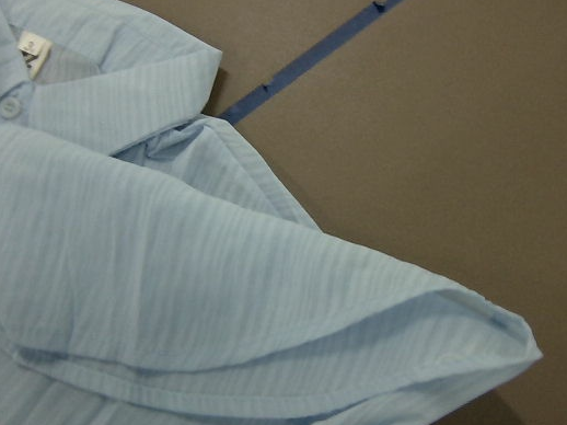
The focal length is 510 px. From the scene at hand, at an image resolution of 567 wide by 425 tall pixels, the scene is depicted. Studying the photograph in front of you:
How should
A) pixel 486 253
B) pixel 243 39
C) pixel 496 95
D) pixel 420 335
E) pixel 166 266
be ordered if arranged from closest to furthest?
pixel 420 335 < pixel 166 266 < pixel 486 253 < pixel 496 95 < pixel 243 39

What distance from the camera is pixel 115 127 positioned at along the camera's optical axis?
26.0 centimetres

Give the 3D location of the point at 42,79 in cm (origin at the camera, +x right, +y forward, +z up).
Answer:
(-13.0, 27.8, 7.2)

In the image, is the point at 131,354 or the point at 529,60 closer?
the point at 131,354

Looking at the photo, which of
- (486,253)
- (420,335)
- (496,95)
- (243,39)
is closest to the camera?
(420,335)

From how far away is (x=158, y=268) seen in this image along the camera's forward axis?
0.180 metres

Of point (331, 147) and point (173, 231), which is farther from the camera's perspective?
point (331, 147)

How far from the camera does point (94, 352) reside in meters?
0.178

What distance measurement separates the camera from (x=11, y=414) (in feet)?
0.588

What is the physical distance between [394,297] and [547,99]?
15.2cm

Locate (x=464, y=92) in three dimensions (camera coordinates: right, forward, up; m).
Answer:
(0.092, 0.252, 0.061)

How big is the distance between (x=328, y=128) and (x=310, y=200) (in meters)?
0.041

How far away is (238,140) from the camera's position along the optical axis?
26.1 centimetres

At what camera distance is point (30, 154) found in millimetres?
202

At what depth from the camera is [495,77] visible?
0.822 feet

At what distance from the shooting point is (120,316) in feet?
0.586

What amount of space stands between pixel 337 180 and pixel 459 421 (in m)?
0.120

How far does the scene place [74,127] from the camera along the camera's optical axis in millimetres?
255

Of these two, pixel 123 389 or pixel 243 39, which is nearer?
pixel 123 389

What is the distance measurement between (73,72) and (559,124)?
25.3 centimetres

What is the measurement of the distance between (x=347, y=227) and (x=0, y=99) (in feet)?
0.623

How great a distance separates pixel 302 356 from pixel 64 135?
0.167m

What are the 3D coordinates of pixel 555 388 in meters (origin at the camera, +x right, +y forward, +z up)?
(0.110, 0.200, -0.071)
